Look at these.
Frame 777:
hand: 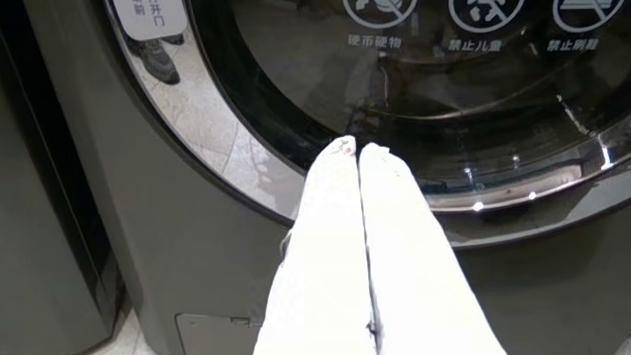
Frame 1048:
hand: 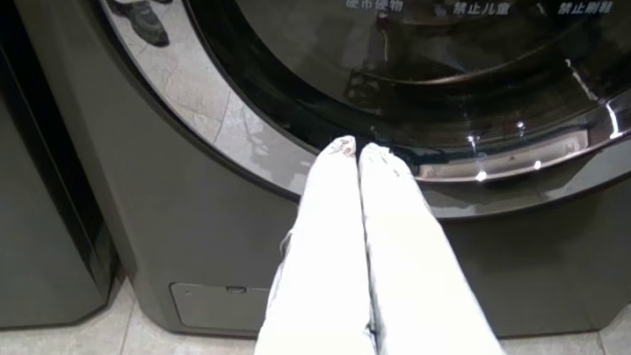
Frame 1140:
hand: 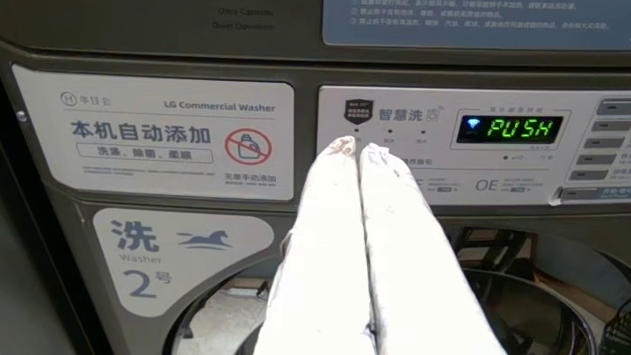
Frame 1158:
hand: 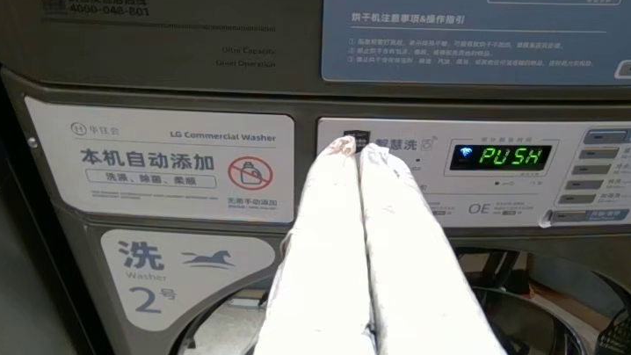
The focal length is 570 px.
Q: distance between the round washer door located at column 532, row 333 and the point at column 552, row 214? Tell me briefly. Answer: 0.208 m or so.
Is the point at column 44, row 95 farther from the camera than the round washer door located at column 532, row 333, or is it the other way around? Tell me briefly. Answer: I'd go with the round washer door located at column 532, row 333.
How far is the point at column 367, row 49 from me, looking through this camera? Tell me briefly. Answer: Approximately 0.350 m.
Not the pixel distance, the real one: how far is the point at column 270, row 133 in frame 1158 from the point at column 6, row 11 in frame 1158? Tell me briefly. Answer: It's about 0.177 m.
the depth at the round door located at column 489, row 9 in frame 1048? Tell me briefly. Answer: It's roughly 0.408 m from the lens.
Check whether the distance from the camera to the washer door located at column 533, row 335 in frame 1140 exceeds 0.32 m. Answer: yes
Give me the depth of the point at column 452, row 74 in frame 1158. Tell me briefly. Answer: Approximately 0.362 m.
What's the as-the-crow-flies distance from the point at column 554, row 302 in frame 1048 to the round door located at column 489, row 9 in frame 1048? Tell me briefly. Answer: Roughly 0.448 m.
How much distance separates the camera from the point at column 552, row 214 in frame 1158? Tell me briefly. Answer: Its depth is about 0.452 m.
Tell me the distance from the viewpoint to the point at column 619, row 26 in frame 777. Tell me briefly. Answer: About 0.430 m from the camera.
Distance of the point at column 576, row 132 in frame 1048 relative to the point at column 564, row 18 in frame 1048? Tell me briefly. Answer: 0.115 m or so.
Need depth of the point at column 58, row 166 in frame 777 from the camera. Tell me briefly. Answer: Looks like 0.592 m.
